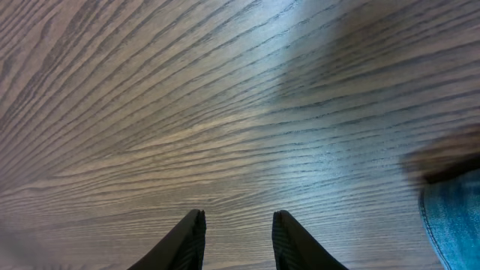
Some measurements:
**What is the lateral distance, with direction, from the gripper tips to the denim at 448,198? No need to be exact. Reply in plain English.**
I need to move sideways to line up with the denim at 448,198, and the move is 0.12 m to the right.

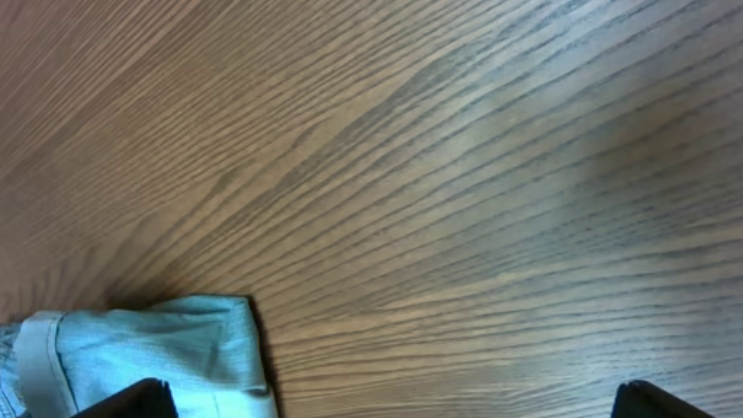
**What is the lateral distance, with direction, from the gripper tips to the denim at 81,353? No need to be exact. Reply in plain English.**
I need to move sideways to line up with the denim at 81,353, and the move is 0.23 m to the left.

